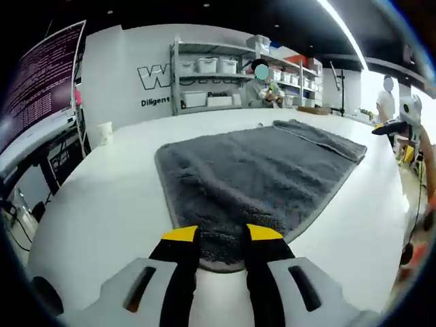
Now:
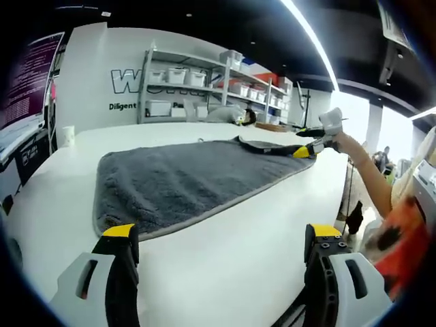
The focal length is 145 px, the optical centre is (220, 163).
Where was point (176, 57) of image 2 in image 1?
[203, 47]
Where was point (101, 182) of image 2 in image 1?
[172, 181]
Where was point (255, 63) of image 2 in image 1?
[282, 46]
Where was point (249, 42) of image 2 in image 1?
[273, 25]
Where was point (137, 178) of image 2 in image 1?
[222, 172]
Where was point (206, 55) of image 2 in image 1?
[233, 42]
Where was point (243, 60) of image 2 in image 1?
[271, 44]
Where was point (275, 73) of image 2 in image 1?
[303, 54]
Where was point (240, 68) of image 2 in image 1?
[269, 52]
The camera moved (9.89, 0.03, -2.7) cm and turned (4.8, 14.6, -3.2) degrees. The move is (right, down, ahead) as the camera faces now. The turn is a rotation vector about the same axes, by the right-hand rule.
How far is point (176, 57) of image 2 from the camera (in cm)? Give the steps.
Same point in image 1: (203, 47)
Lens distortion: too large to triangulate
Depth by eye: about 191.8 cm
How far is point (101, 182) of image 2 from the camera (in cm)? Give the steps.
Same point in image 1: (172, 181)
Lens distortion: too large to triangulate
Depth by eye: about 19.3 cm
